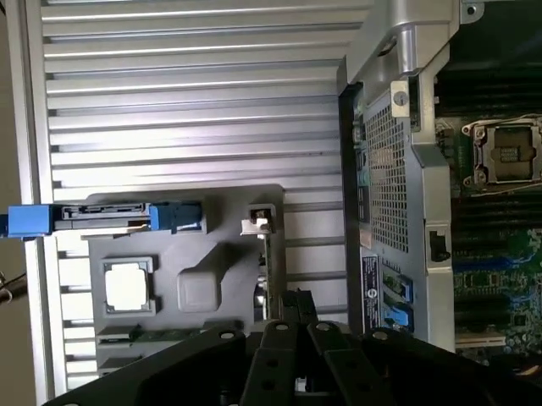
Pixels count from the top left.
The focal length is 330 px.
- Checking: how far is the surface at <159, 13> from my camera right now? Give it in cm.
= 36.6
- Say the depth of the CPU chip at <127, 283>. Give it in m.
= 0.353
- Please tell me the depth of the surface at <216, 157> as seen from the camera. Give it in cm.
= 37.1
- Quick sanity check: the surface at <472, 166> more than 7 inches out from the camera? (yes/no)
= yes
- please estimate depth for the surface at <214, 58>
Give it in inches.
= 14.5
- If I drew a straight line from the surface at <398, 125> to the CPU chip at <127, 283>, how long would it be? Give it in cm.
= 30.4
